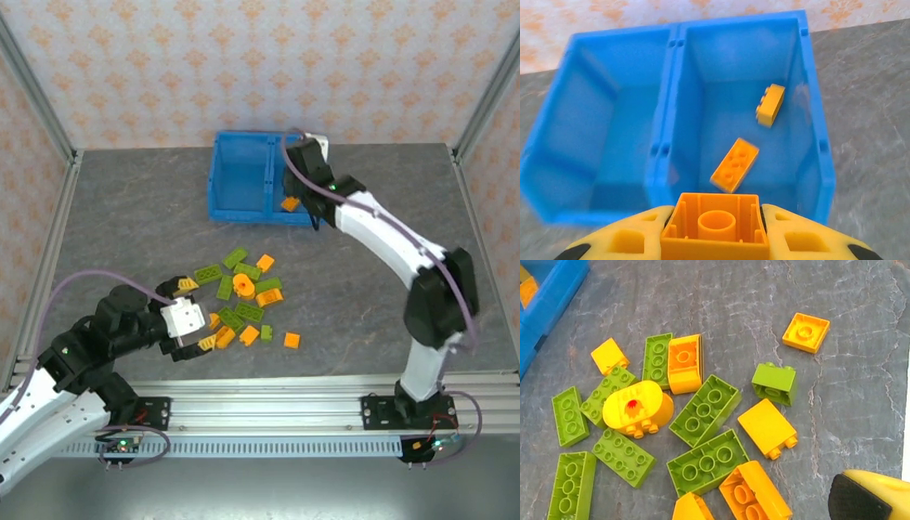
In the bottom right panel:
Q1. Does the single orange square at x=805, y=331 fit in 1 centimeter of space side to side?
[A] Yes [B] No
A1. B

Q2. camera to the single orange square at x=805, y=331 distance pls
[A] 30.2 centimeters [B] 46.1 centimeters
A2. A

